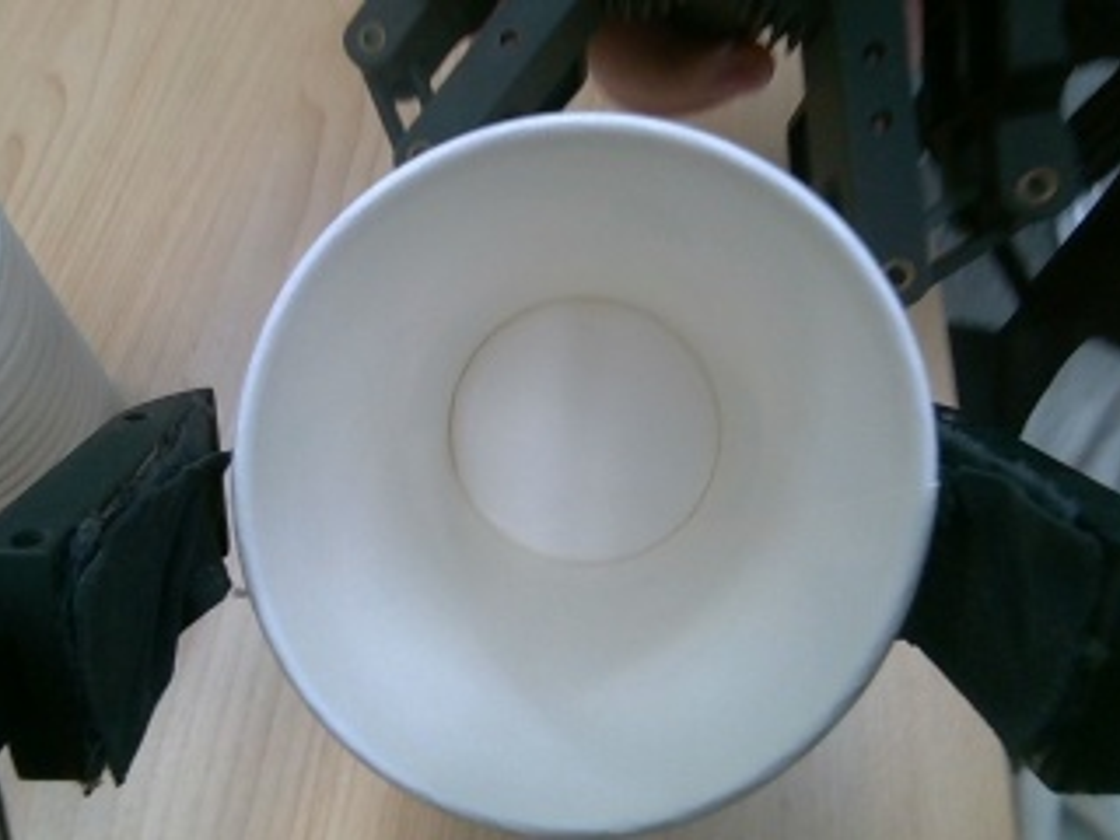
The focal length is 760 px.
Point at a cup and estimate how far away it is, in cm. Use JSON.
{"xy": [586, 453], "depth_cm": 11.8}
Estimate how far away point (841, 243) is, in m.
0.07
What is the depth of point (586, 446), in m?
0.12
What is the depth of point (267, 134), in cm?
28.8
